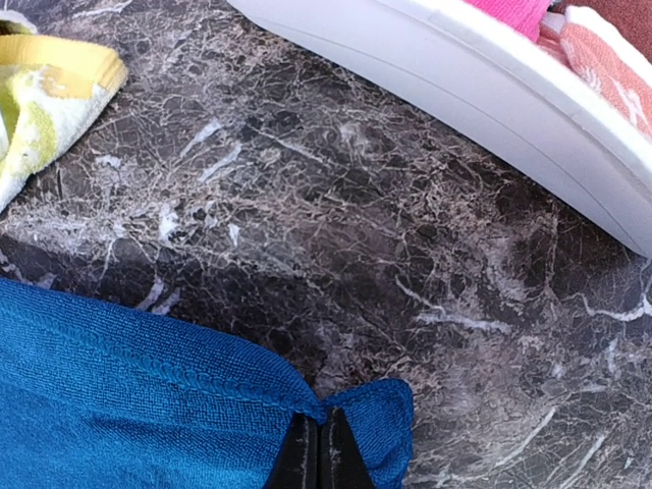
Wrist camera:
The axial distance from the jaws to the royal blue towel at pixel [120, 397] is 18 millimeters.
Horizontally, the royal blue towel at pixel [120, 397] is offset from the gripper to the left.
The fingertips would draw level with the pink towel at pixel [522, 14] after a forward move of 59 millimeters.
Seen from the wrist camera, the pink towel at pixel [522, 14] is offset from the fingertips by 75 millimeters right.
In the wrist view, the vertical jog that puts the tool tip in line with the pink towel at pixel [522, 14] is 123 millimeters up.
